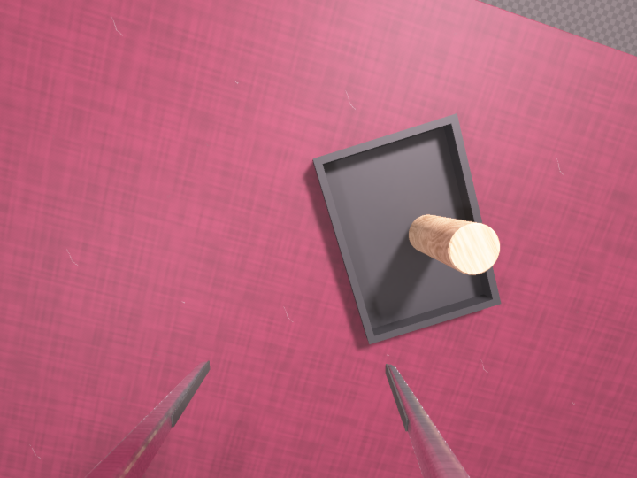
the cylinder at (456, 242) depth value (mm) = 221
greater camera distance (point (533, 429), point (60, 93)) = point (533, 429)
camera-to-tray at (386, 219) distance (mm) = 307
